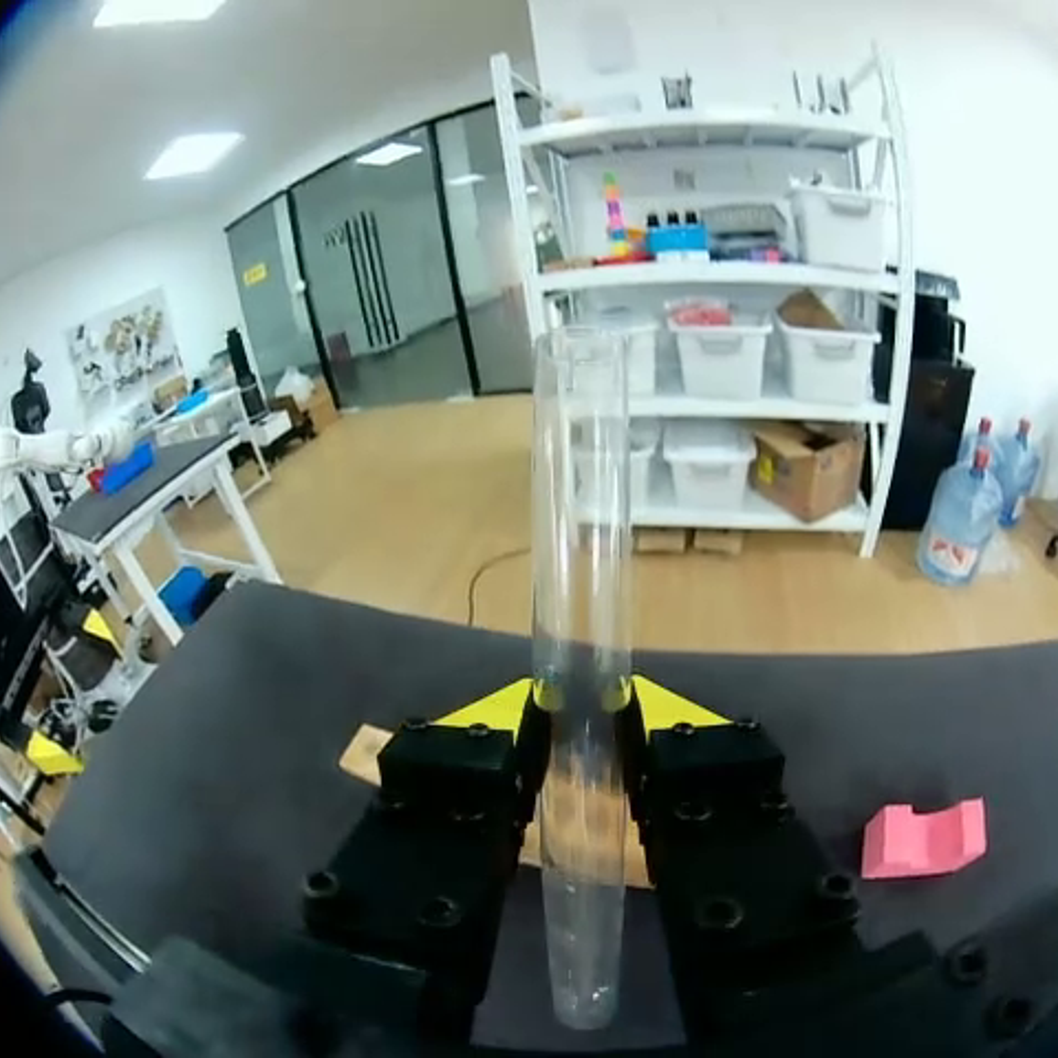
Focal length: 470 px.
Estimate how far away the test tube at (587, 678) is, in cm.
9.8
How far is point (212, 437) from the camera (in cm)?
128.9
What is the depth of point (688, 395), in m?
1.391
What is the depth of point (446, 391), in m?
3.586
